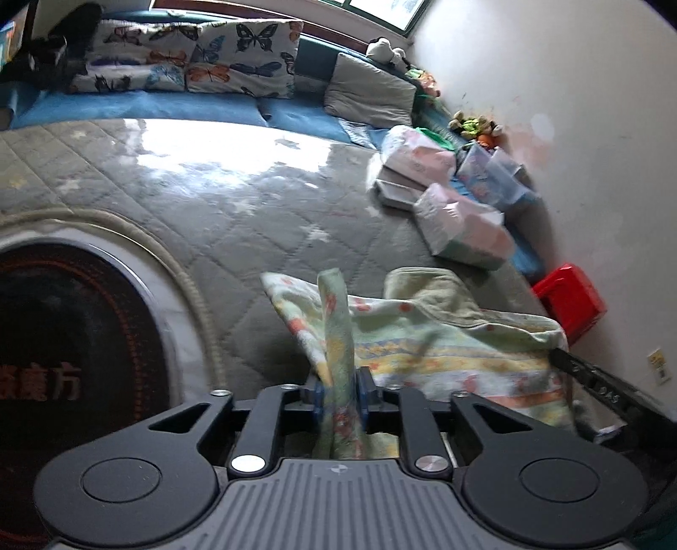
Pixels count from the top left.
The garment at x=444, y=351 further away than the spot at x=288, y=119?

no

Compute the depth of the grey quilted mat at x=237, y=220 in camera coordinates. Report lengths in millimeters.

259 millimeters

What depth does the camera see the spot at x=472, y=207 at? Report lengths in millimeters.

345 millimeters

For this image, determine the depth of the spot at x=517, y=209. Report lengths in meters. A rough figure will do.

1.48 meters

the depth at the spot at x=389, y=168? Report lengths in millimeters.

476 millimeters

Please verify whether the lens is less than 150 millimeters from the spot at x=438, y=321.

no

